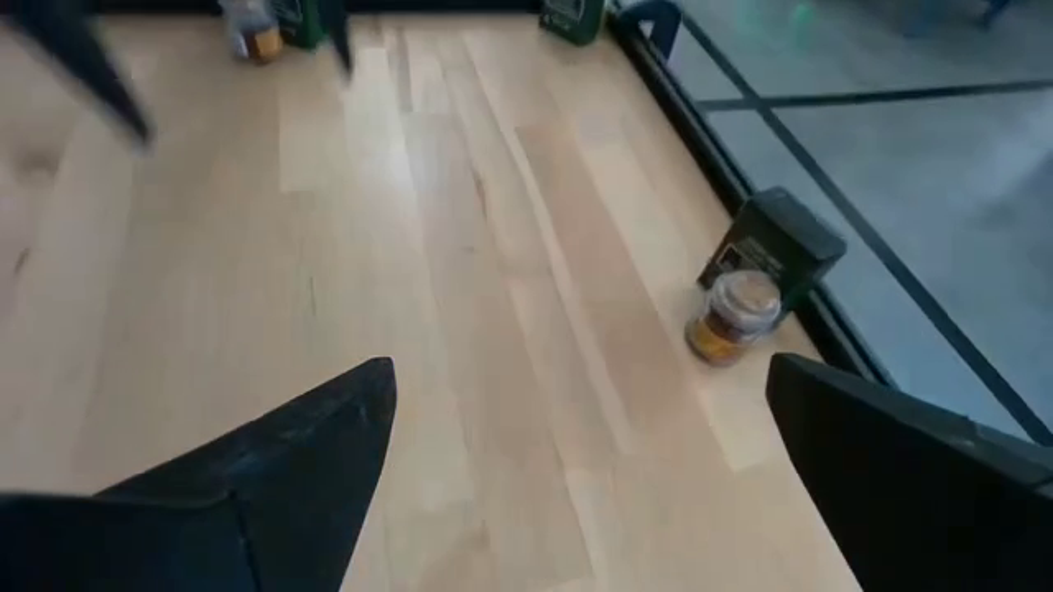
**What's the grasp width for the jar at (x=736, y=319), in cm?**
approximately 3.8 cm

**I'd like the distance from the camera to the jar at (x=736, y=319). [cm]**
approximately 30.6 cm

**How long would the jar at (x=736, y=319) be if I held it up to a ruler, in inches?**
approximately 2.5 in

